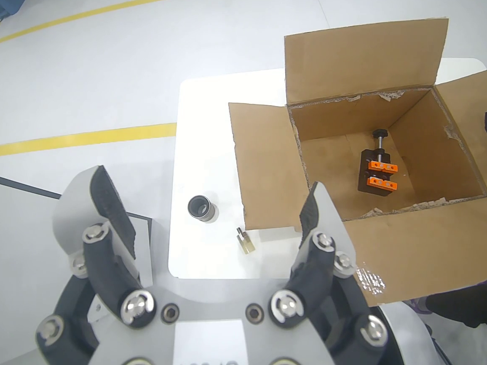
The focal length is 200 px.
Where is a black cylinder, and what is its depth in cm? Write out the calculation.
Position in the image: (202, 208)
Edge pixels: (194, 217), (209, 200)
Size in pixels = √((209 − 194)² + (217 − 200)²) = 23 px
True size ≈ 5.0 cm
Depth = focal length × true size ÷ size in pixels = 200 × 5.0 ÷ 23 = 43.5 cm
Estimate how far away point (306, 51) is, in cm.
34.5
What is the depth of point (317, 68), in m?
0.360
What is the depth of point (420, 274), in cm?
25.5
